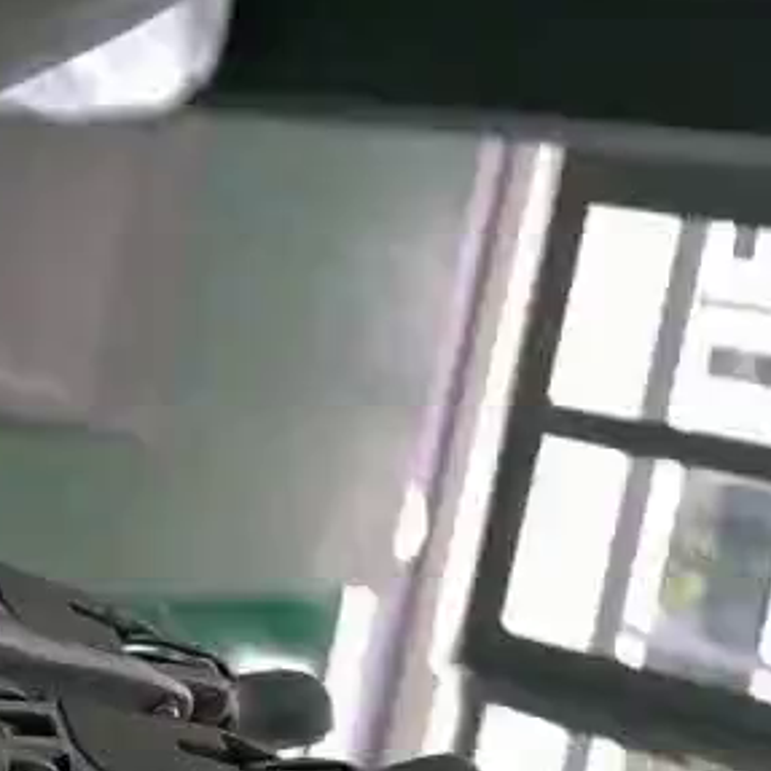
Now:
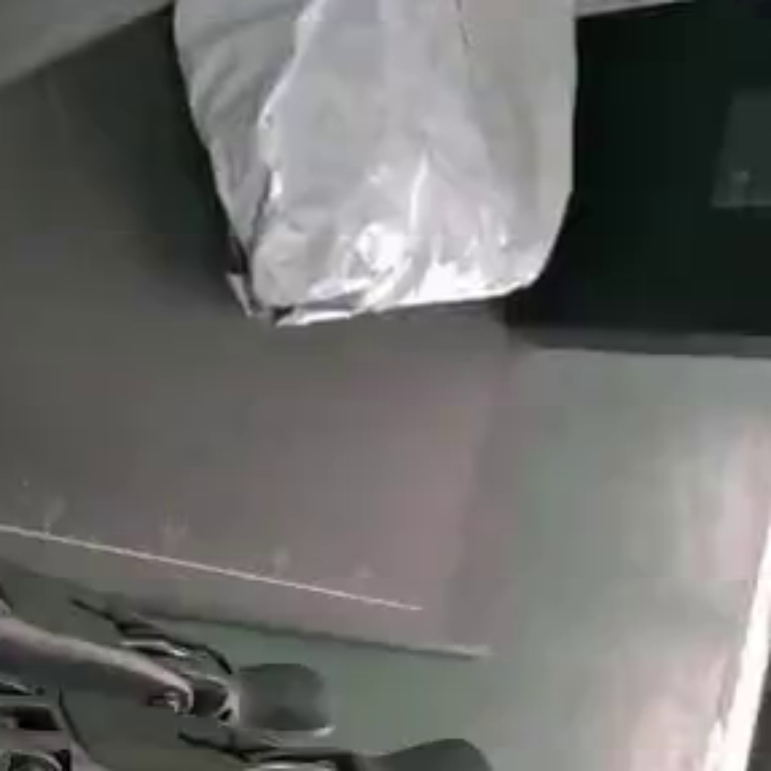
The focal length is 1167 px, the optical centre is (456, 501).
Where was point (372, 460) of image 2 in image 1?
out of view
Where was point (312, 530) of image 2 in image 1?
out of view
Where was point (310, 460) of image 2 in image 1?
out of view
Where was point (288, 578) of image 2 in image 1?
out of view
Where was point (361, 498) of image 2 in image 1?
out of view
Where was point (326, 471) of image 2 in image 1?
out of view
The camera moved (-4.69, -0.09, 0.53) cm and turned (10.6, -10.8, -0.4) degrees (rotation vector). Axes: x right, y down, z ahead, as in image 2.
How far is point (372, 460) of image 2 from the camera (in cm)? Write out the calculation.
Match in image 1: out of view, so can't triangulate
Depth ≈ 41.9 cm
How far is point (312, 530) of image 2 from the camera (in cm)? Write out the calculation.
Match in image 1: out of view, so can't triangulate
Depth ≈ 39.9 cm
